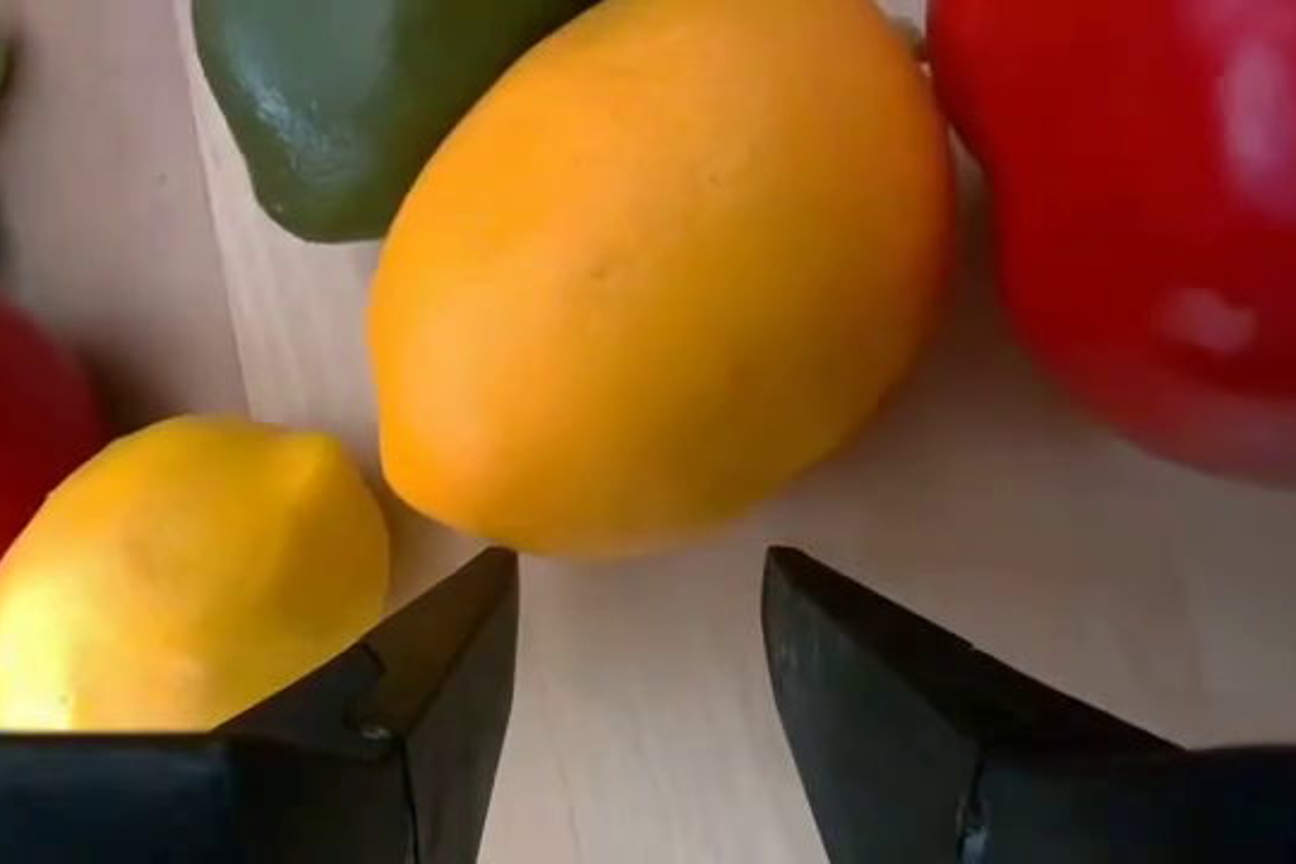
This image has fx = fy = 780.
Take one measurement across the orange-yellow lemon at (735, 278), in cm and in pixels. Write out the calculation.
Actual size: about 6.2 cm
Endpoints: (373, 278), (942, 278)
Size in pixels = 942 - 373 = 569 px
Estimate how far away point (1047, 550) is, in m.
0.11
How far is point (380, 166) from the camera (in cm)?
9.8
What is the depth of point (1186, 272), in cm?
6.1
